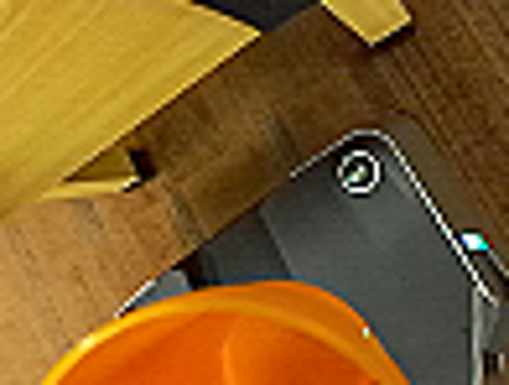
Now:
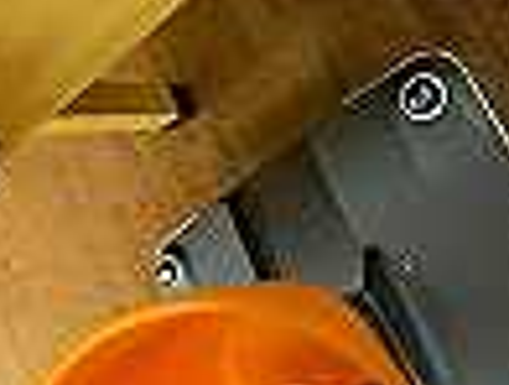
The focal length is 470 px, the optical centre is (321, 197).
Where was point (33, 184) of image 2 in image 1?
out of view
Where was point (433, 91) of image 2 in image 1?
[368, 168]
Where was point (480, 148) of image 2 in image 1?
[411, 219]
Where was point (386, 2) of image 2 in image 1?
[331, 74]
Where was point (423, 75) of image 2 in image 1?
[358, 153]
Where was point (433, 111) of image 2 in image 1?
[369, 185]
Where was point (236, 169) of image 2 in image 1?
[194, 229]
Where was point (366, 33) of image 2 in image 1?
[313, 103]
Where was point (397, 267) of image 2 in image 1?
hidden
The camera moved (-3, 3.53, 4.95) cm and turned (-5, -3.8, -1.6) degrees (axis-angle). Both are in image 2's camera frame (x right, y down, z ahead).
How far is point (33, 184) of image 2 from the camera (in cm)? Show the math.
In image 1: out of view, so can't triangulate
Depth by eye ≈ 149.1 cm
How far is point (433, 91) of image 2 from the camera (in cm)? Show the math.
In image 1: (368, 168)
Lens distortion: small
With the camera's turn undone = (368, 168) rotated by (5, 3.8, 1.6) degrees = (402, 128)
Disparity in y = 128 - 91 = 37 px
Pixels from centre = 128 - 197 = -69 px
Depth = (focal length · move down - pixels from centre · move ahead) / disparity = (470 · 3.53 - (-69) · 4.95) / 37 = (1659.1 - (-341.55)) / 37 = 2000.65 / 37 = 54.1 cm
